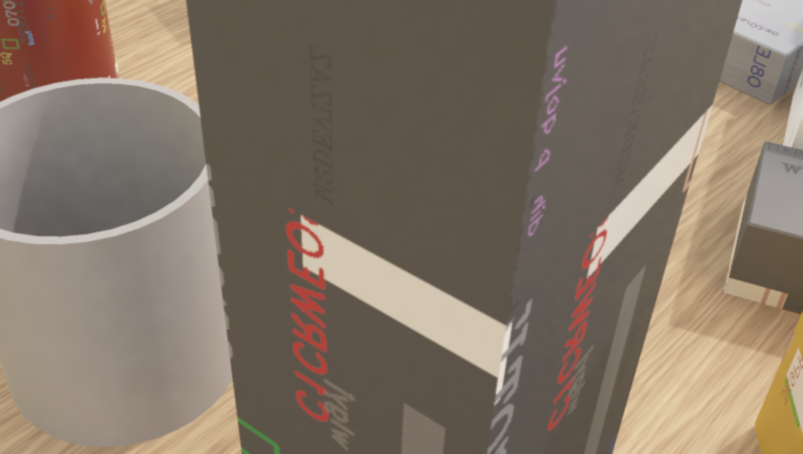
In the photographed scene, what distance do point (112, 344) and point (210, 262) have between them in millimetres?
38

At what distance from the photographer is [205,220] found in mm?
292

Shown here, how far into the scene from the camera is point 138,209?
358 millimetres

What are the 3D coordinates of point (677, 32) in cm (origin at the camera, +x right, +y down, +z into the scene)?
(4.6, -3.2, 16.4)

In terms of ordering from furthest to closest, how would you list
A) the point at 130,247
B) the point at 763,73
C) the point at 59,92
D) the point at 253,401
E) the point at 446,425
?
the point at 763,73, the point at 59,92, the point at 130,247, the point at 253,401, the point at 446,425

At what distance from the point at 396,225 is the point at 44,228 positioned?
0.224 m

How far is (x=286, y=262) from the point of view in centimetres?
18.5

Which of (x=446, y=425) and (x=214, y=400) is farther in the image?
(x=214, y=400)

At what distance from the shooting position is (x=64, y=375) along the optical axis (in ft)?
0.985

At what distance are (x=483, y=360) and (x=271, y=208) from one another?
0.155 feet

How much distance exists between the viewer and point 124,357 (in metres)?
0.297

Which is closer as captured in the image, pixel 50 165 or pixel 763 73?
pixel 50 165

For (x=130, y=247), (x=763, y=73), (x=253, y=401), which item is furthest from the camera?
(x=763, y=73)

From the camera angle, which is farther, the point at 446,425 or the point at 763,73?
the point at 763,73

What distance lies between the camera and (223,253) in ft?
0.650

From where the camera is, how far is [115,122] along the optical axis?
333mm

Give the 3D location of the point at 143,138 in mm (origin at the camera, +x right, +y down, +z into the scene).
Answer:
(-87, -30, 336)

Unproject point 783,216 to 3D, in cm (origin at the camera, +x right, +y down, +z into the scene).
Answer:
(14.0, -0.4, 36.5)

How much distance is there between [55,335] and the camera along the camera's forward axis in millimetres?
288

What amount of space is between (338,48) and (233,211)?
5.3 cm

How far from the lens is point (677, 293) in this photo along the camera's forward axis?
38.5 cm

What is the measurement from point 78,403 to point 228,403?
0.168 ft

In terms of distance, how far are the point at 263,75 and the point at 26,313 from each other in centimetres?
15.8
